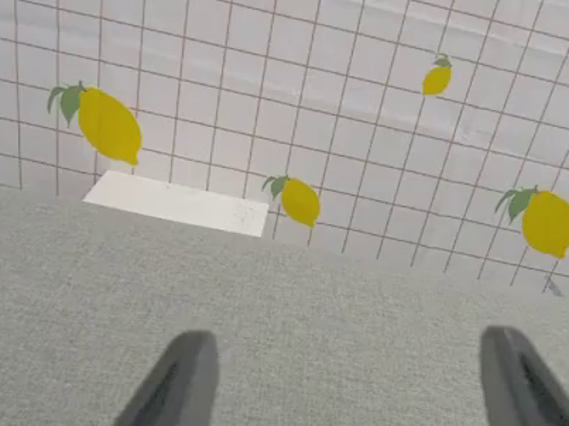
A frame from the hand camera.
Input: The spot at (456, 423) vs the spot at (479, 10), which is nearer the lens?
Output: The spot at (456, 423) is the nearer one.
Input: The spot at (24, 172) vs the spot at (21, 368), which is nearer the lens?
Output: The spot at (21, 368) is the nearer one.
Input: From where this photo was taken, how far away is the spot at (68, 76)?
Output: Close to 889 mm.
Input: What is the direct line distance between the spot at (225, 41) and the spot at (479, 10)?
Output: roughly 297 mm
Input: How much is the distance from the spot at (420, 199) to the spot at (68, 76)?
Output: approx 470 mm
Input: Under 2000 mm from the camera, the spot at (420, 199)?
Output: Yes.
